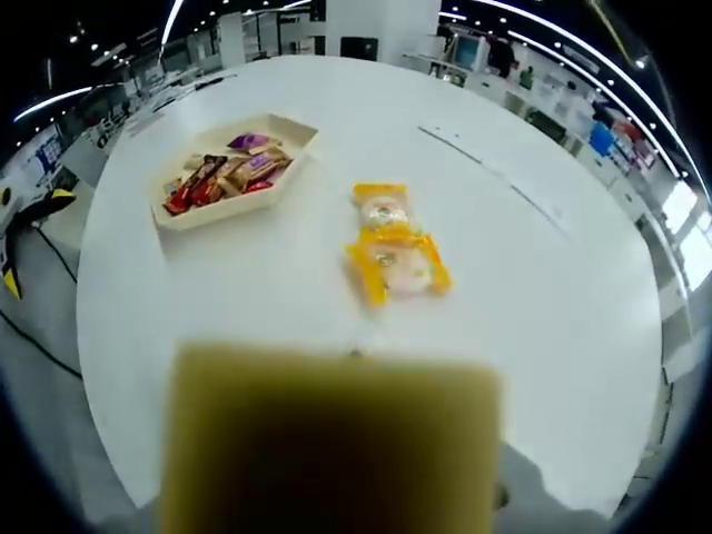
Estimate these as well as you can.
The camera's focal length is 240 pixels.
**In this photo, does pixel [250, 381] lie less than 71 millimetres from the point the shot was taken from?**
No

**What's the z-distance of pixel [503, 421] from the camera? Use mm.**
Seen from the camera, pixel [503, 421] lies at a depth of 114 millimetres.

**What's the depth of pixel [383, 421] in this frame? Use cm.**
Looking through the camera, pixel [383, 421] is about 8.5 centimetres away.

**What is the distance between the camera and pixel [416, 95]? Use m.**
Seen from the camera, pixel [416, 95] lies at a depth of 0.446 metres.

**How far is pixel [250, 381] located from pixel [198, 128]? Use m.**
Measured in 3D, the distance from pixel [250, 381] to pixel [198, 128] is 0.494 metres.

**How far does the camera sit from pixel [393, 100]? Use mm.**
The z-distance from the camera to pixel [393, 100] is 397 millimetres.

